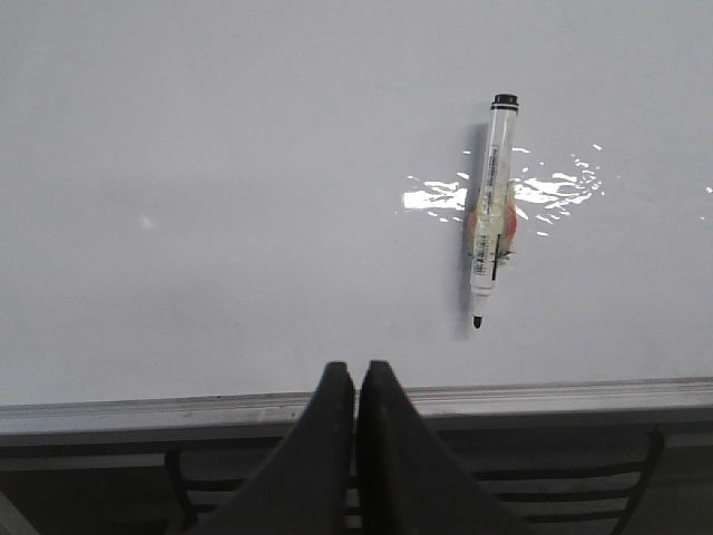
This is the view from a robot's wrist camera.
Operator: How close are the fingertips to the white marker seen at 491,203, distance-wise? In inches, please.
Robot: 8.8 in
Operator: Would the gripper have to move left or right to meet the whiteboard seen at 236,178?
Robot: Left
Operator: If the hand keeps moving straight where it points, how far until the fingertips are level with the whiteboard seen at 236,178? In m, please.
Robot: 0.237 m
